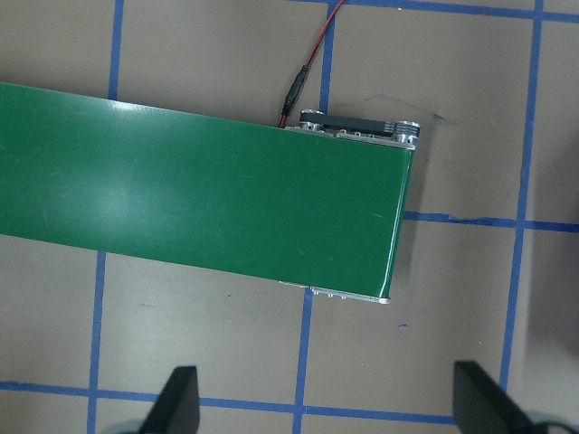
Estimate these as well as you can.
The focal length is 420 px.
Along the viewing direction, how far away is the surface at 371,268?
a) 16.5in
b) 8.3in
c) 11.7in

a

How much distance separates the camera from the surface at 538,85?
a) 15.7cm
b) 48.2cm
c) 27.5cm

b

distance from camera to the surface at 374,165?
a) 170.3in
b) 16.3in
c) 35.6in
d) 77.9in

b

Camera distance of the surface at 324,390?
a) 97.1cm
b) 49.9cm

b

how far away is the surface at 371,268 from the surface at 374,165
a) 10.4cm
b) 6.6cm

a

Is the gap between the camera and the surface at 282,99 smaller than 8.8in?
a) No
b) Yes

a

